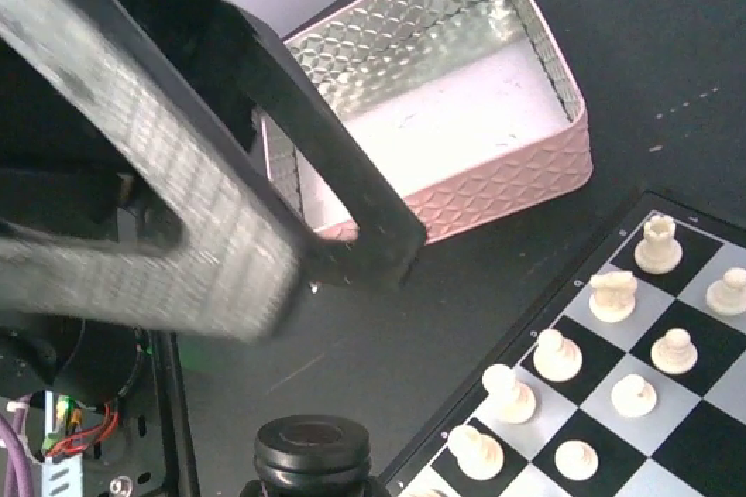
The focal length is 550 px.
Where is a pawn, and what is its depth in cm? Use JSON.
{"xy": [673, 355], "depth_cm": 22.1}
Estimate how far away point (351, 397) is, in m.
0.31
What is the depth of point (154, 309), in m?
0.08
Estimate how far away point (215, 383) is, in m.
0.36
